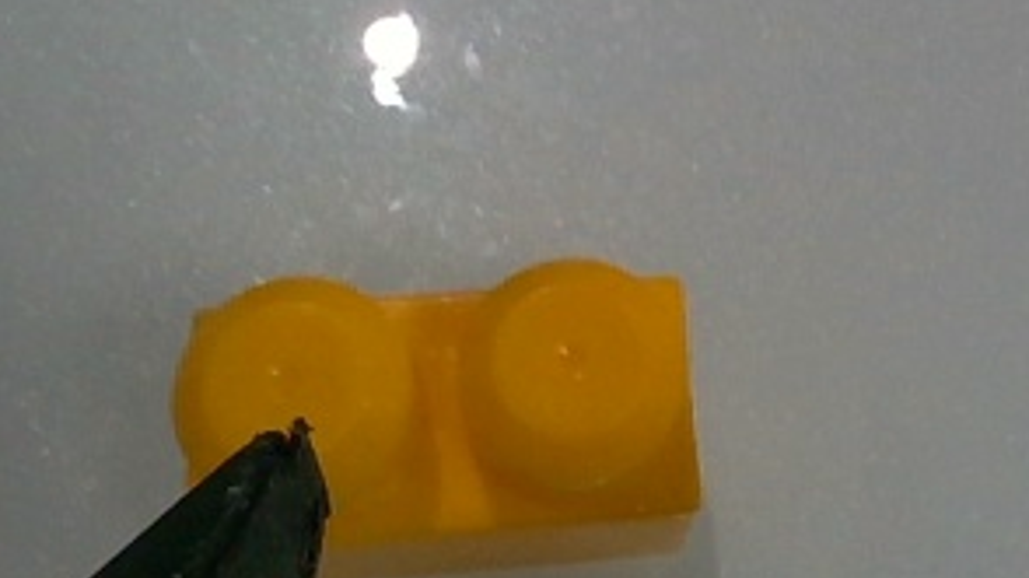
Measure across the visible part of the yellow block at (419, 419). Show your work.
Actual span ≈ 5.8 cm
Endpoints: (178, 435), (695, 401)
Span in the image = √((695 − 178)² + (435 − 401)²) = 518 px
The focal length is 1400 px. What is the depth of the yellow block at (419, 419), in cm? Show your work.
Depth = focal length × actual span ÷ span in the image = 1400 × 5.8 ÷ 518 = 15.7 cm
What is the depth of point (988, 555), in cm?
21.5
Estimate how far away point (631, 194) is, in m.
0.234
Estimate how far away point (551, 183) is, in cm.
23.3
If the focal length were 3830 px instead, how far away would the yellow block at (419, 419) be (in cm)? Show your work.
Depth = focal length × actual span ÷ span in the image = 3830 × 5.8 ÷ 518 = 42.9 cm
